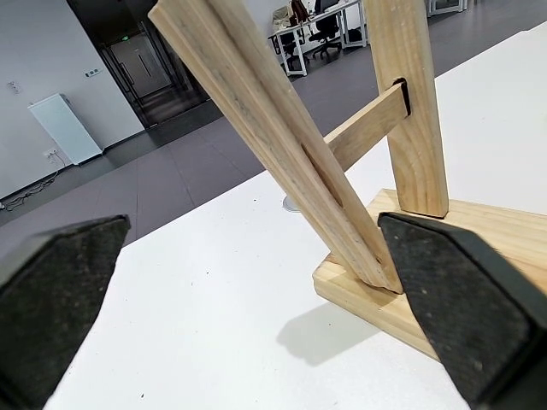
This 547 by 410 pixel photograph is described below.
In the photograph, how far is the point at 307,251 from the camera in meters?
0.30

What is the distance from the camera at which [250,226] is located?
1.263 feet

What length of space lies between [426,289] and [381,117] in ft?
0.44

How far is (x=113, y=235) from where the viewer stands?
0.279 ft

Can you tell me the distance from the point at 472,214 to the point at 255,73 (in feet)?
0.74

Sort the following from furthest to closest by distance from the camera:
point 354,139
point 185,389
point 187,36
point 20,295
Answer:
point 185,389
point 354,139
point 187,36
point 20,295

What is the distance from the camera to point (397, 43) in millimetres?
167

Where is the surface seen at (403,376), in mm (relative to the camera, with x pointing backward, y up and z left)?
(-171, -107, -89)

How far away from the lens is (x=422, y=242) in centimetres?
7.2

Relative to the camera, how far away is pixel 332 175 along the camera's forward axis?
0.14 metres

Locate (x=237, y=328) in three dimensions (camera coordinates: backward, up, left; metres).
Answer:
(-0.250, -0.110, 0.032)

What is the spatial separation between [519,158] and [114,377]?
50.1cm

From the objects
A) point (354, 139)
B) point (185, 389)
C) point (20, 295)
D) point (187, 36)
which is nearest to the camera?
point (20, 295)

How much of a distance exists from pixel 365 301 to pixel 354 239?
6.7 centimetres

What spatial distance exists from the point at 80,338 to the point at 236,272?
25.0 cm

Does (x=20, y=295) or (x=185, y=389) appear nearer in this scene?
(x=20, y=295)

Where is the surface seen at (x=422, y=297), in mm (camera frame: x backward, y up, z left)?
(-74, -24, -43)

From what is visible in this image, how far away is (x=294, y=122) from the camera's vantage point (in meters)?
0.12

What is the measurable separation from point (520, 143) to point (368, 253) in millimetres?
314

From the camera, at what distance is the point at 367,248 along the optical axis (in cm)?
16.5

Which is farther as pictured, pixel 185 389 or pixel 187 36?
pixel 185 389

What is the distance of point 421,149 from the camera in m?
0.20

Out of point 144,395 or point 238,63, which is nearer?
point 238,63
